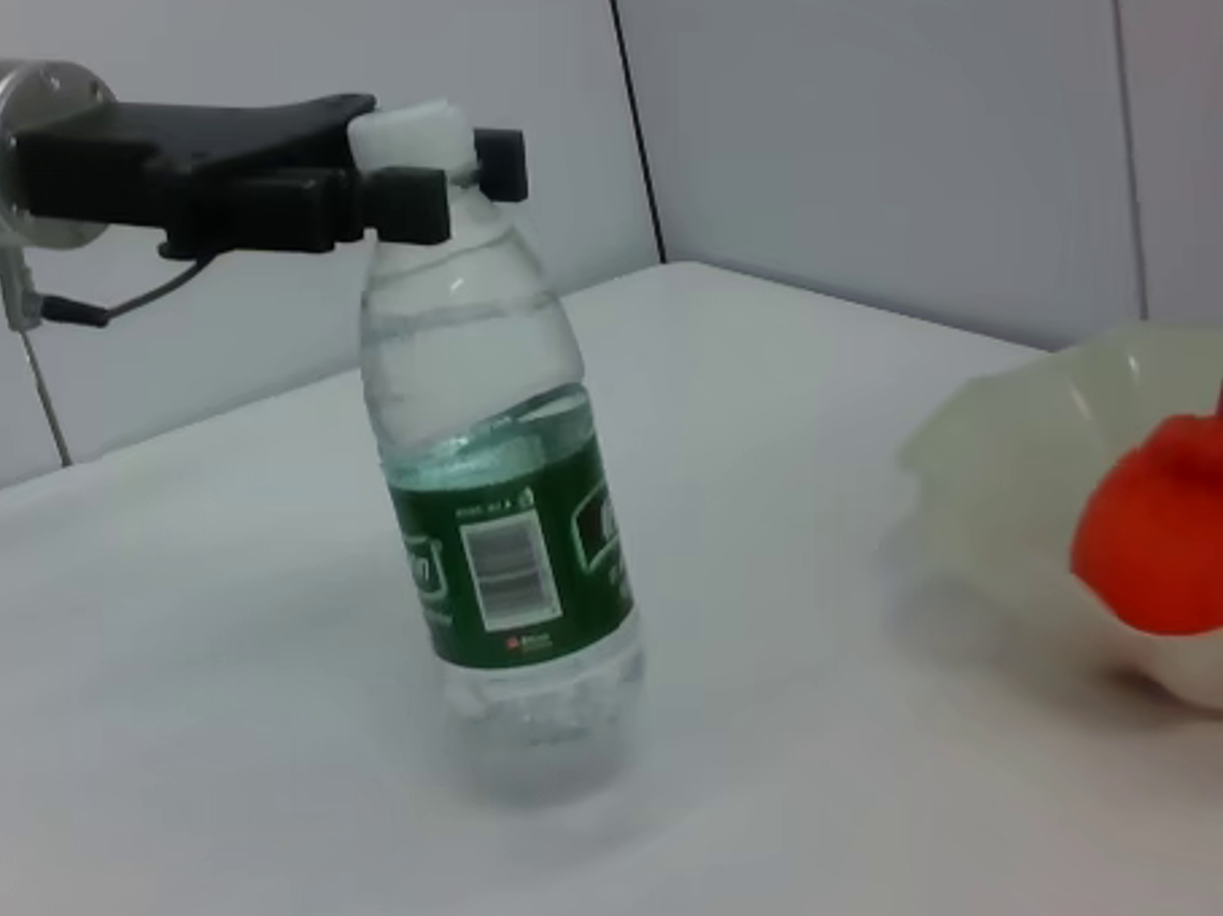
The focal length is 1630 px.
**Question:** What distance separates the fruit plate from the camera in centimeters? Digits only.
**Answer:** 56.1

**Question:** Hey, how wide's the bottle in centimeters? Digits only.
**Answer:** 6.0

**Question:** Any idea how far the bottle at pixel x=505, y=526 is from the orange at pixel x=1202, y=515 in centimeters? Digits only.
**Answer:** 19.9

